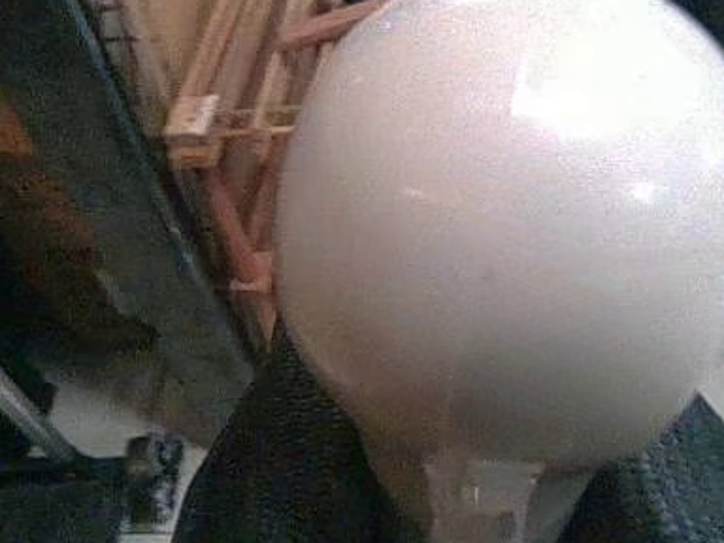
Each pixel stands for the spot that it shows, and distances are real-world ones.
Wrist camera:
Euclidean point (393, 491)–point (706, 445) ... 2.8cm
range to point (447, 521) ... 6.5cm
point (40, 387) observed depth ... 102.5cm
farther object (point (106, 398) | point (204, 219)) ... point (106, 398)
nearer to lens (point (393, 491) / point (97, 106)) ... point (393, 491)
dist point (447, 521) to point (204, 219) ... 66.4cm
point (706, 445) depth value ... 6.7cm
